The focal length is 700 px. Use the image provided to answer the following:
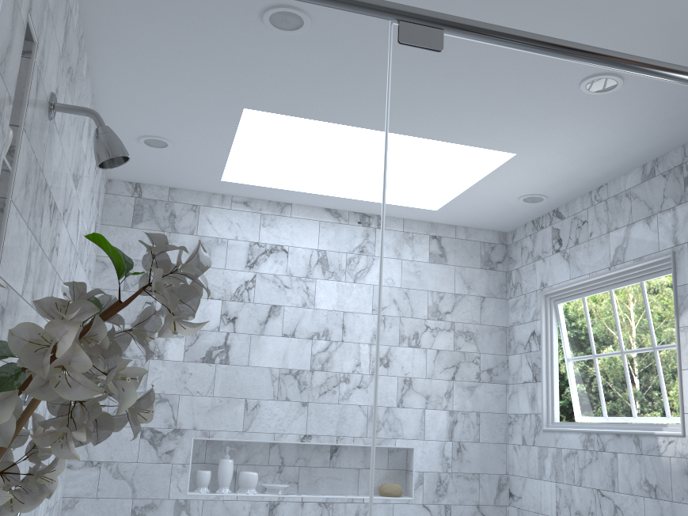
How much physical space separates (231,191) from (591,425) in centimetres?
366

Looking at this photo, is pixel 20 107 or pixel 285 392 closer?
pixel 20 107

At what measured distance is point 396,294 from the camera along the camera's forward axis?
6.12 m

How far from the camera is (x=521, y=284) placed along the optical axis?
20.1 ft

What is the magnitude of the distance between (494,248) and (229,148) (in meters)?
2.56

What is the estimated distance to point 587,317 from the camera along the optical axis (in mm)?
5531

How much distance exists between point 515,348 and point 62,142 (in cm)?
393

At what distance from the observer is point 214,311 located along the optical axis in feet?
19.5

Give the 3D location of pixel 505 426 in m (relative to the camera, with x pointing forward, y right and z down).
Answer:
(5.51, 1.27, 1.33)

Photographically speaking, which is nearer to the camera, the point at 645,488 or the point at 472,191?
the point at 645,488

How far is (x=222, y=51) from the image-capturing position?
5.75 meters

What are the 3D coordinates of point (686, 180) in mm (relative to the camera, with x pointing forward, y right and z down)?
(5496, 2713, -617)

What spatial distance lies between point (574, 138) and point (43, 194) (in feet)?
13.5

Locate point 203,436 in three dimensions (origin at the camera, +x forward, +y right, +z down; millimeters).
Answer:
(5347, -1061, 1353)

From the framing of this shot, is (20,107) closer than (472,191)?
Yes

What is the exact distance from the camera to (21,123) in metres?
4.86

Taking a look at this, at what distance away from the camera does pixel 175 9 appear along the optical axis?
223 inches

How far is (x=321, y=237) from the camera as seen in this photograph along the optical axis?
639cm

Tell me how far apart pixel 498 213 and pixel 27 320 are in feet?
13.0

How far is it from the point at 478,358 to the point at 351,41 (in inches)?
110

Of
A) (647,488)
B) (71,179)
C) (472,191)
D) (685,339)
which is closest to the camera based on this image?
(647,488)

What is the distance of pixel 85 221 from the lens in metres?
5.70

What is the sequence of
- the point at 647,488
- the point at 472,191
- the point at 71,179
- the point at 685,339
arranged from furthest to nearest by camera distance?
the point at 472,191 > the point at 71,179 > the point at 685,339 > the point at 647,488
